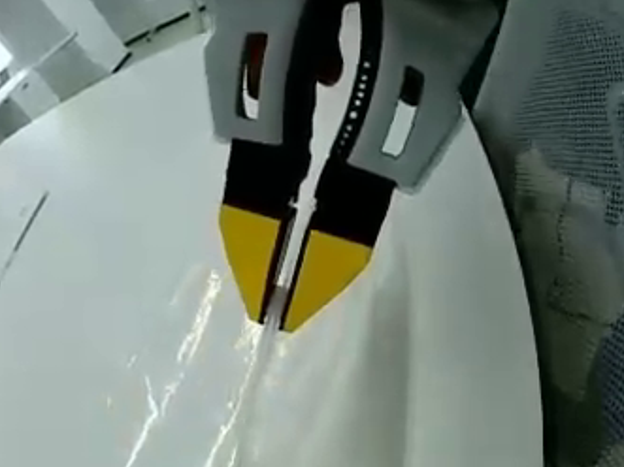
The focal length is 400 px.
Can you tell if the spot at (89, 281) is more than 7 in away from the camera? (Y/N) Y
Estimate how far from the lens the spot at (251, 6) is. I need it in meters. Maybe 0.107 m.
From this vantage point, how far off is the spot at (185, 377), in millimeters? 246 mm or so.
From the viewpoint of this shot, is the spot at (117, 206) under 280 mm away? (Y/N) N
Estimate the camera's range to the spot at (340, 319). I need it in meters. Roughly 0.246 m from the viewpoint.
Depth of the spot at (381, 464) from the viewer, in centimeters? The depth is 18.0 cm.
